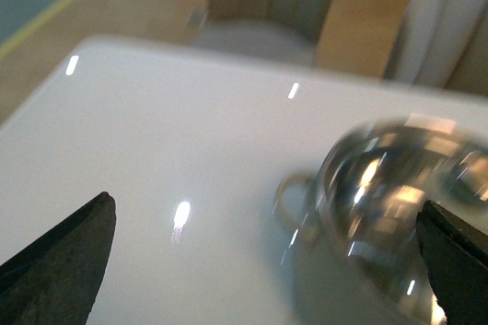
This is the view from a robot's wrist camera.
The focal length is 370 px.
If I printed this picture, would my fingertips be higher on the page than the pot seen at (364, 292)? Yes
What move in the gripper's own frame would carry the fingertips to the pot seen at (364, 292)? Right by 93 mm, down by 176 mm, forward by 102 mm
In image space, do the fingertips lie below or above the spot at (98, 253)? Above
